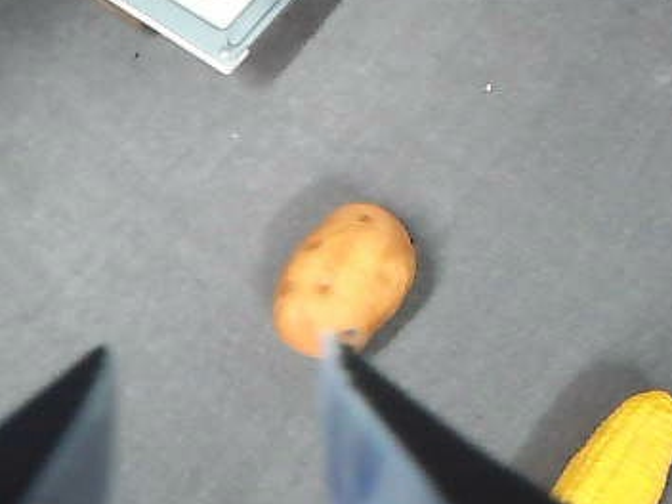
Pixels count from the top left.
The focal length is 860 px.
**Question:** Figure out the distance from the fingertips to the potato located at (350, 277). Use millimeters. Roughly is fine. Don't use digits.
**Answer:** Three hundred ten millimetres.

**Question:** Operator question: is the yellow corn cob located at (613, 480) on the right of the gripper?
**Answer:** Yep.

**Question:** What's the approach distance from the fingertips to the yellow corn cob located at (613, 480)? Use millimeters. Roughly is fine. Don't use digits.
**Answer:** Two hundred fifteen millimetres.

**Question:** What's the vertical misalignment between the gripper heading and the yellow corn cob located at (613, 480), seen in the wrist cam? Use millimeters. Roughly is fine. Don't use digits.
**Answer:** Down by one hundred ninety-eight millimetres.

